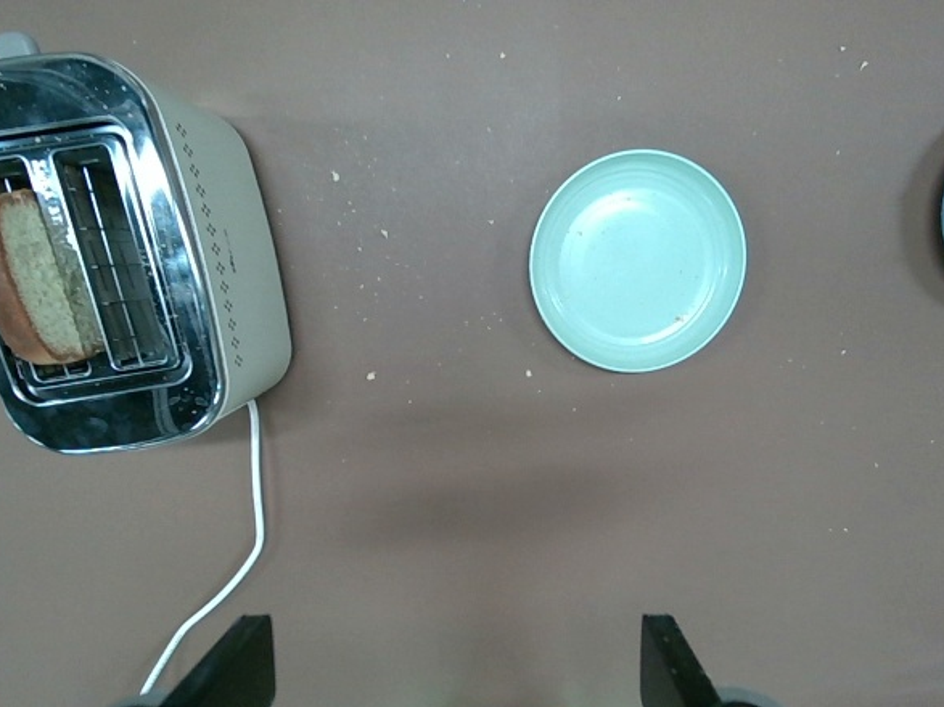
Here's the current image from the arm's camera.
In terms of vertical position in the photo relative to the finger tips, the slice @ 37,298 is further up.
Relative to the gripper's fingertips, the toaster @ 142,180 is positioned 8 inches to the left, 7 inches up and 9 inches forward.
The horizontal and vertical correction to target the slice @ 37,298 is 10 inches to the left and 4 inches up.
